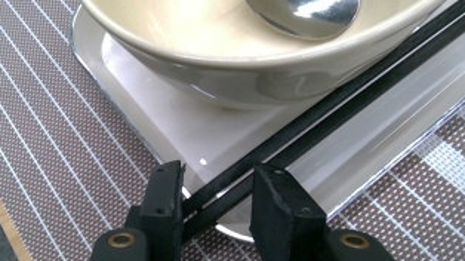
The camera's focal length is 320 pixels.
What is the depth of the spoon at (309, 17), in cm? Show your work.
True size ≈ 3.5 cm
Endpoints: (261, 17), (354, 17)
Size in pixels = 354 - 261 = 93 px
Depth = focal length * true size / size in pixels = 320 * 3.5 / 93 = 12.0 cm
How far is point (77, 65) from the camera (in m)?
0.172
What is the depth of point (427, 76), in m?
0.130
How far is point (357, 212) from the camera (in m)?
0.123
